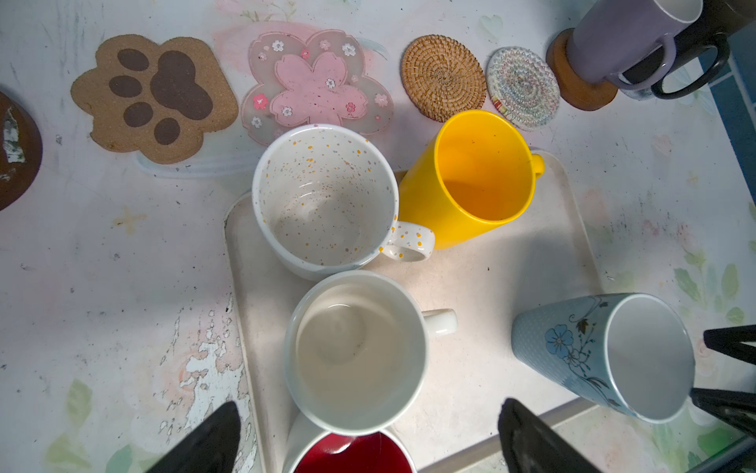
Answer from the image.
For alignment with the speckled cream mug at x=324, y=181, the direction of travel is left.
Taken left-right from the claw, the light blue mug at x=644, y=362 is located 8.4 inches to the right.
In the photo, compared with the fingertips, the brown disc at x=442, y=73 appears higher.
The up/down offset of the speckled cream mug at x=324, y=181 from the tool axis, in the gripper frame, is 1.3 inches up.
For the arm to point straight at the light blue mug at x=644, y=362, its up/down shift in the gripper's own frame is 3.0 inches down.
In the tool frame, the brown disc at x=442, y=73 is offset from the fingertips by 3.3 inches to the right, 4.8 inches up and 11.9 inches forward.
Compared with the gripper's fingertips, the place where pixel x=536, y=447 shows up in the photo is lower.
